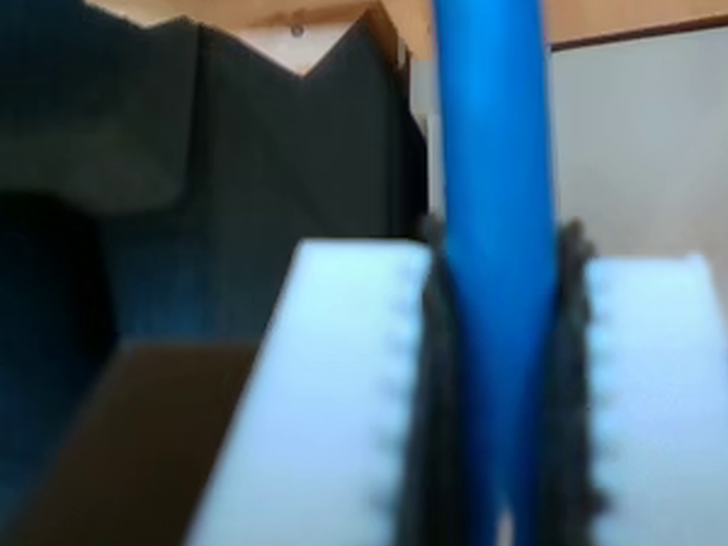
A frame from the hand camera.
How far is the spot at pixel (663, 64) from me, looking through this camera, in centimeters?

202.7 cm

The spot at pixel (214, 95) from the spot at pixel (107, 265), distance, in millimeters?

171 mm

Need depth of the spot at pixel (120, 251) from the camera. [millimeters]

1162 mm

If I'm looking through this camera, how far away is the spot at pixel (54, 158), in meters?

1.058 m

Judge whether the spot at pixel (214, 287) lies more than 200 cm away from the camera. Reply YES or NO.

NO

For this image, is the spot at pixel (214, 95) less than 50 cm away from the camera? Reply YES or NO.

NO

